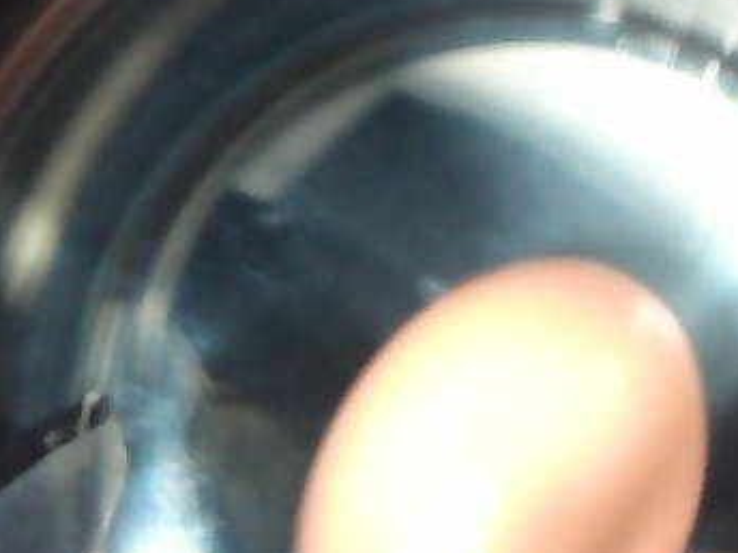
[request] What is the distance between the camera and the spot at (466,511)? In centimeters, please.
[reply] Around 9.8 centimeters.
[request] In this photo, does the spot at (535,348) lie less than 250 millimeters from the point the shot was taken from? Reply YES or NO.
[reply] YES.
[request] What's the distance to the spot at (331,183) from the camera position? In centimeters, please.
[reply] Around 16.3 centimeters.
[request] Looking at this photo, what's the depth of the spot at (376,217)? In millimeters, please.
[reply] Around 162 millimeters.
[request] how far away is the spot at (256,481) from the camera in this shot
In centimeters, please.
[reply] Around 16.0 centimeters.
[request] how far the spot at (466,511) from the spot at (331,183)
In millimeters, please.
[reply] Around 78 millimeters.
